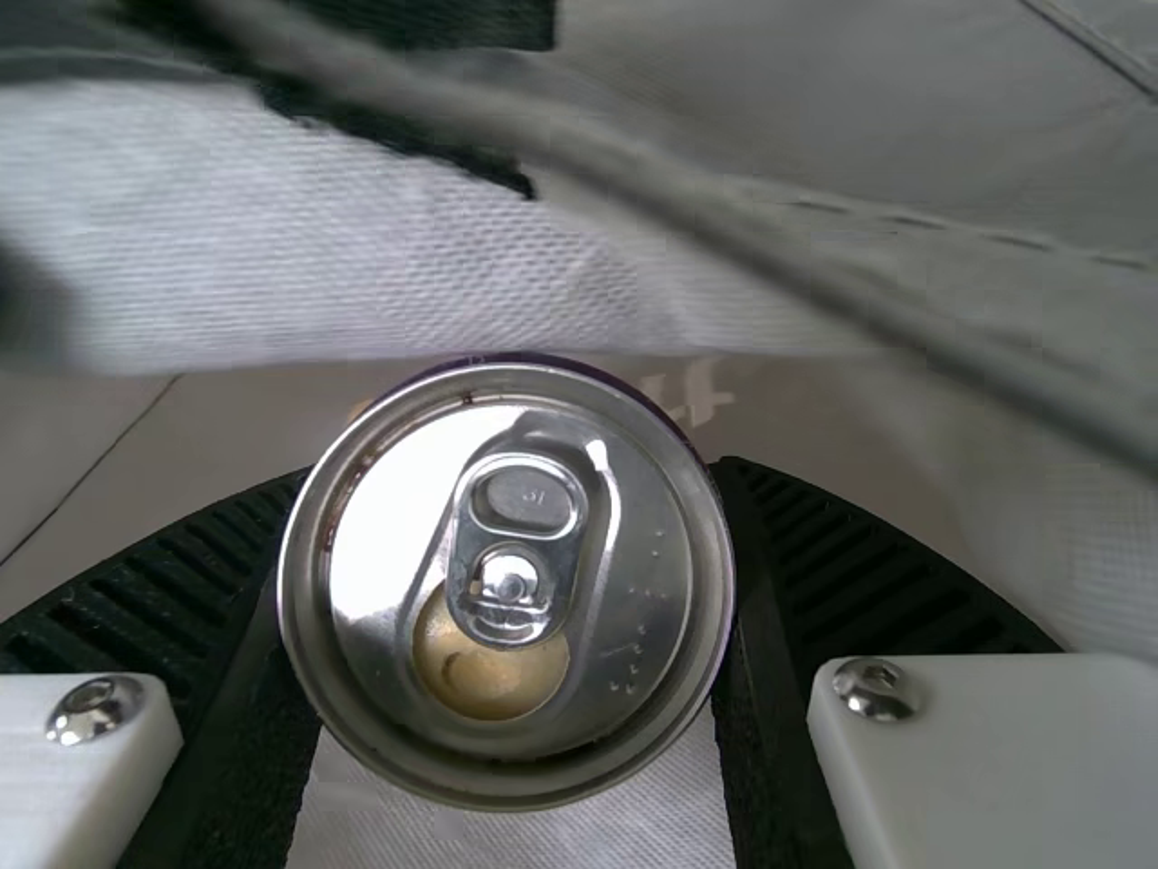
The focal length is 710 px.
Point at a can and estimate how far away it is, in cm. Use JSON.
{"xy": [503, 571], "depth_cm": 8.2}
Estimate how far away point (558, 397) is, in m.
0.086
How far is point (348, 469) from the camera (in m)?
0.085
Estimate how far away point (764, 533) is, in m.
0.092
